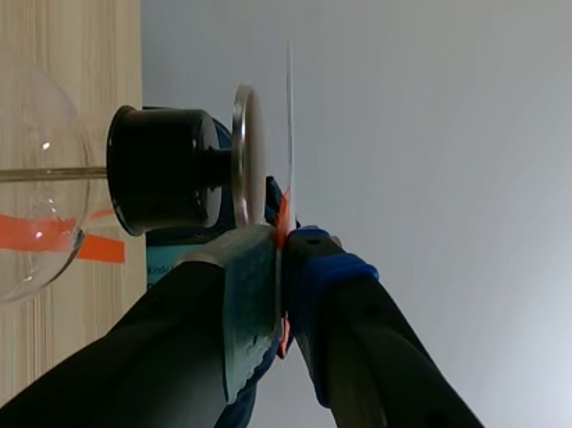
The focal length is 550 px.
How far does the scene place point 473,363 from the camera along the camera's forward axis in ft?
4.73

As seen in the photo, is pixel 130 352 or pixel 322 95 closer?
pixel 130 352

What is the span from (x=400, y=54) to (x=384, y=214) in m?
0.34

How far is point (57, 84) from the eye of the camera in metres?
0.39

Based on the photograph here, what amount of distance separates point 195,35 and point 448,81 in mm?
441

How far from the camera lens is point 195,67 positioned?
0.96 meters

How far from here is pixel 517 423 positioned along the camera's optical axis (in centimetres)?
162.5

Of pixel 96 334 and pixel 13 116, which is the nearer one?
pixel 13 116

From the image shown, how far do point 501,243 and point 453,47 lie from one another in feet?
1.55

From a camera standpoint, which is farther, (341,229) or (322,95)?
(341,229)

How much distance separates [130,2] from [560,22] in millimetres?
695

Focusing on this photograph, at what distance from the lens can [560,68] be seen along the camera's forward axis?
92.1 cm

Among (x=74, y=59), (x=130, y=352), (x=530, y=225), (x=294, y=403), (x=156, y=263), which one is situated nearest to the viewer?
(x=130, y=352)

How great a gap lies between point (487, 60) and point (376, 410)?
0.96 metres

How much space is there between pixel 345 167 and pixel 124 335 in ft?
3.29

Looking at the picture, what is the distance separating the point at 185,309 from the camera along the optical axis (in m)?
0.09

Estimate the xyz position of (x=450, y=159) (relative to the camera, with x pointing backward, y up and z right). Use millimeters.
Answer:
(-1044, 107, 320)

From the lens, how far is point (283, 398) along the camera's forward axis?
1569 mm

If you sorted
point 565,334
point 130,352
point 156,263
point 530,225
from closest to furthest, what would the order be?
point 130,352
point 156,263
point 530,225
point 565,334

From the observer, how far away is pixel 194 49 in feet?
3.09

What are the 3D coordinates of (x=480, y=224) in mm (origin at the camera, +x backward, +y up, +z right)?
(-1136, -22, 417)

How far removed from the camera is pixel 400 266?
1228 mm

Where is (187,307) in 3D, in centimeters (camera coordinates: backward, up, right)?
(-9.1, -1.6, -1.6)
